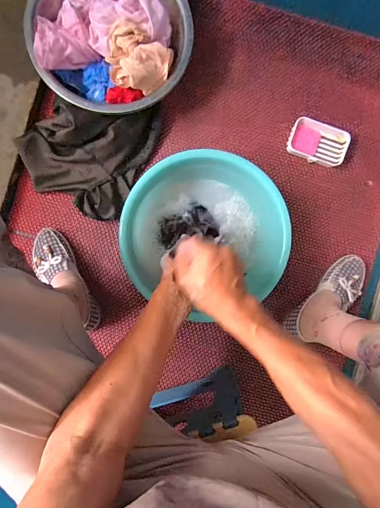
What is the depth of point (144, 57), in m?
0.568
